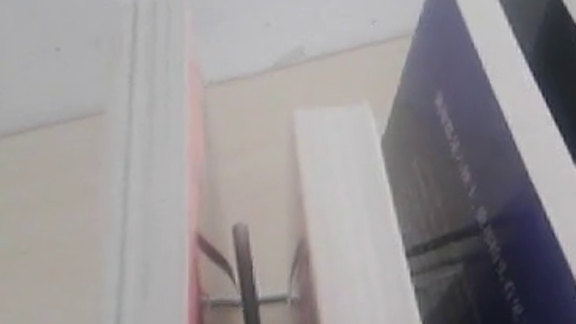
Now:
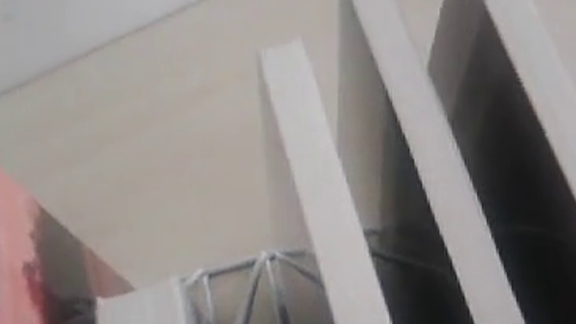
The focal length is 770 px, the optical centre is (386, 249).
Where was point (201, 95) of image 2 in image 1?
[264, 145]
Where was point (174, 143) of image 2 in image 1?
[234, 183]
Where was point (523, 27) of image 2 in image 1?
out of view
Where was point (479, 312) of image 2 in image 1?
out of view
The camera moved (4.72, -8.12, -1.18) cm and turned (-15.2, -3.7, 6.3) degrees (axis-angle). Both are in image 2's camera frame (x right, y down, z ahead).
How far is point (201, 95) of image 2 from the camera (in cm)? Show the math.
Match in image 1: (264, 145)
Lens distortion: small
With the camera's turn undone = (264, 145) rotated by (15.2, 3.7, -6.3) degrees = (285, -61)
Disparity in y = -61 - 95 = -156 px
Pixels from centre = -61 - 249 = -310 px
Depth = (focal length * move down - pixels from centre * move ahead) / disparity = (770 * (-8.12) - (-310) * (-1.18)) / (-156) = (-6252.4 - 365.8) / (-156) = -6618.2 / (-156) = 42.4 cm
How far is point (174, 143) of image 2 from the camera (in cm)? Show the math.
Match in image 1: (234, 183)
Lens distortion: small
With the camera's turn undone = (234, 183) rotated by (15.2, 3.7, -6.3) degrees = (260, -15)
Disparity in y = -15 - 143 = -158 px
Pixels from centre = -15 - 249 = -264 px
Depth = (focal length * move down - pixels from centre * move ahead) / disparity = (770 * (-8.12) - (-264) * (-1.18)) / (-158) = (-6252.4 - 311.52) / (-158) = -6563.92 / (-158) = 41.5 cm
